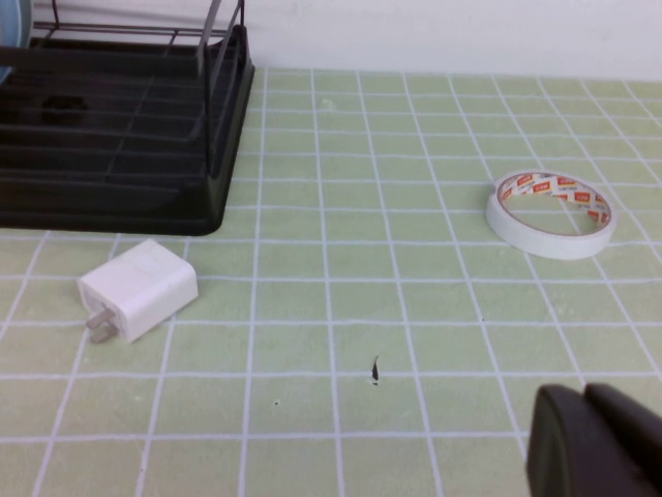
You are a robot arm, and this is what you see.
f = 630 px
Which of the two, the spot at pixel (164, 310) or the spot at pixel (126, 30), is further from the camera?
spot at pixel (126, 30)
Distance to the spot at pixel (155, 138) exceeds distance to the spot at pixel (41, 465) by how much? Answer in cm. Digits only.
19.9
Camera distance of the spot at pixel (573, 473)? Answer in cm. Digits only.
8.8
